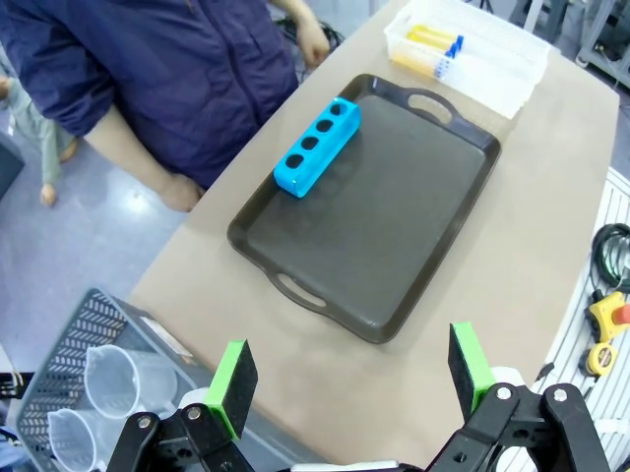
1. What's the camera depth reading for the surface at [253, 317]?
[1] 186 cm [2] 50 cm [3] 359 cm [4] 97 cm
2
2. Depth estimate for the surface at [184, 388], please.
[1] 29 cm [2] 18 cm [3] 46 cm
3
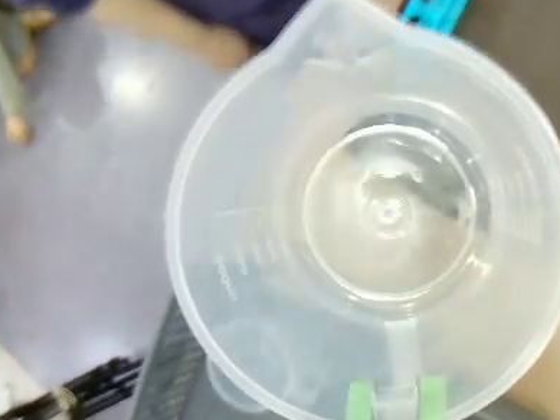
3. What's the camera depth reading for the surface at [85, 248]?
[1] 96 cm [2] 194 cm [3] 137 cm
2
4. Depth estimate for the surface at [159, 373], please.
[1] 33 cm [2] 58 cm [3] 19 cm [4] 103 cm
2
